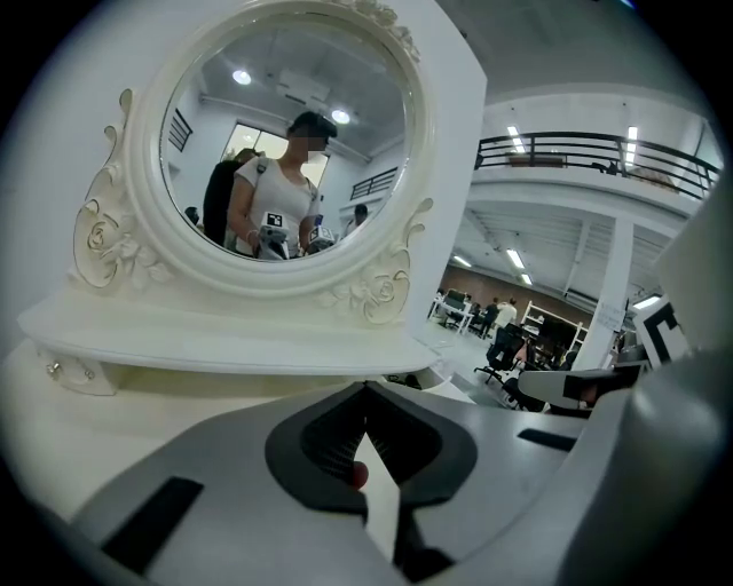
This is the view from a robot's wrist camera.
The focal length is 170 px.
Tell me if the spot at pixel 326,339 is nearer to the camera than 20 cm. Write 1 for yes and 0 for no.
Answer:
0
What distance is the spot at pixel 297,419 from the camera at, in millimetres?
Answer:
61 mm
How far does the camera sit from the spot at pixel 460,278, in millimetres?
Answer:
4561 mm
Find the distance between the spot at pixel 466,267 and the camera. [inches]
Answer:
171.5 in
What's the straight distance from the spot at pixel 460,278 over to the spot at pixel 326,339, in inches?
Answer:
201.8 in
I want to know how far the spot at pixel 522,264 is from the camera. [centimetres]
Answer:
331.9 cm
